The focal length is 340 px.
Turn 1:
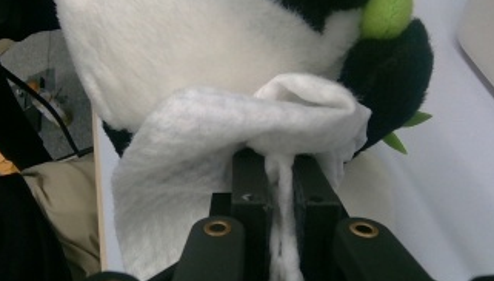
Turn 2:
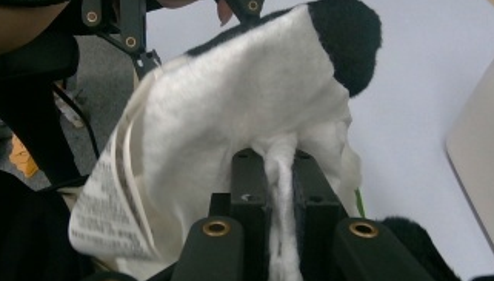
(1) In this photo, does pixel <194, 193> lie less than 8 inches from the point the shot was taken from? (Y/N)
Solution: Y.
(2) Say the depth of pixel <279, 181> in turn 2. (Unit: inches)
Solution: It's about 3.7 inches away.
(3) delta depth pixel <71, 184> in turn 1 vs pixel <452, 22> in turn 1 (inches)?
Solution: I'd say 2.7 inches.
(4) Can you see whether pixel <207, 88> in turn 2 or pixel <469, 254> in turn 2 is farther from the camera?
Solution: Pixel <469, 254> in turn 2 is further.
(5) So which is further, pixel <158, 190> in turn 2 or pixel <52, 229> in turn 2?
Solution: Looks like pixel <52, 229> in turn 2.
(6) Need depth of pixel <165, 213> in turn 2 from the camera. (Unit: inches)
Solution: The depth is 4.2 inches.
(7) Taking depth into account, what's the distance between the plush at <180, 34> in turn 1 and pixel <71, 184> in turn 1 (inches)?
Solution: Best guess: 12.9 inches.
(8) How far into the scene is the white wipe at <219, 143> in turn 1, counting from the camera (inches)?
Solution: Around 3.5 inches.
